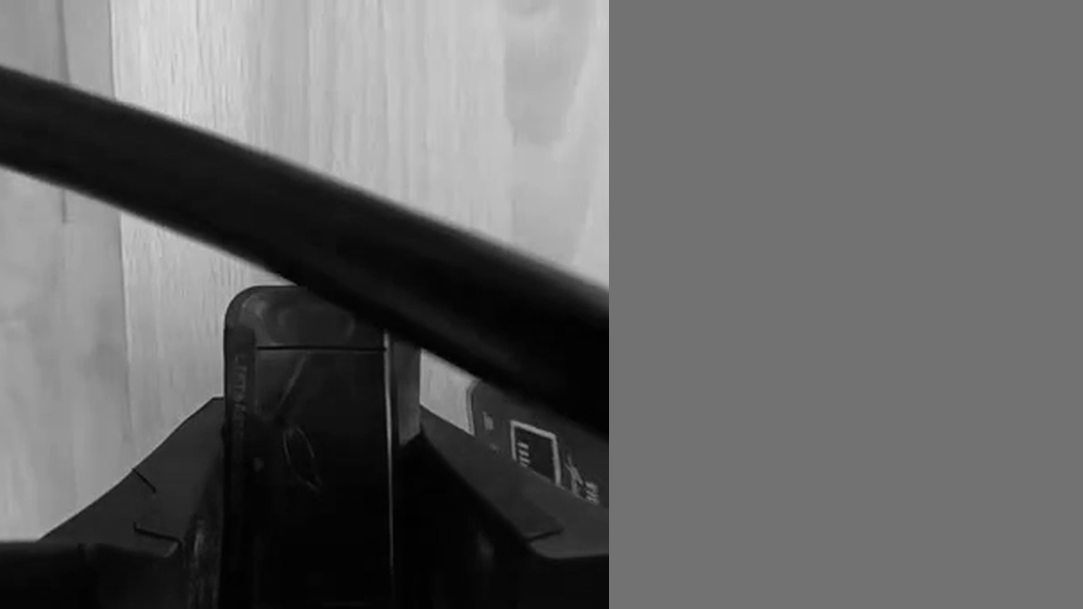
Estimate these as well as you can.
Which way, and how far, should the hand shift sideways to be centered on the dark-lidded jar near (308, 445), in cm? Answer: 0.4 cm left, roughly.
